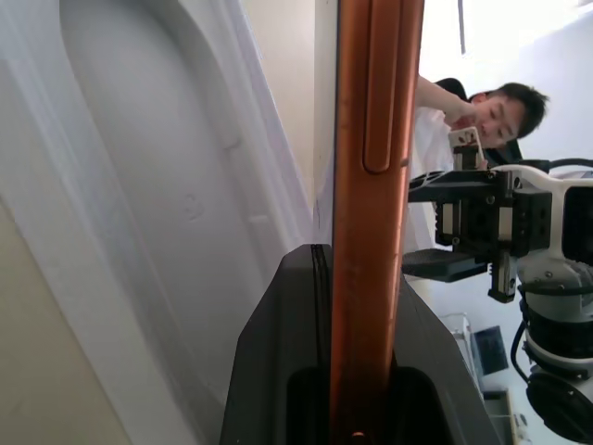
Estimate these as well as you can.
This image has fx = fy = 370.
Camera-to-spot at <11, 387> range?
(A) 3 inches (B) 6 inches (C) 2 inches
(A) 3 inches
Camera-to-spot at <199, 232> range?
(A) 2 inches (B) 3 inches (C) 9 inches (D) 5 inches
(D) 5 inches
Camera-to-spot at <155, 30> range?
(A) 8 inches (B) 3 inches (C) 2 inches (D) 5 inches
(D) 5 inches
Camera-to-phone located at <375, 185> range? In inches, please. No need to be exact.
2 inches
Camera-to-spot at <53, 389> range?
(A) 7 inches (B) 4 inches
(B) 4 inches
Camera-to-spot at <84, 393> range?
(A) 4 inches (B) 6 inches
(A) 4 inches
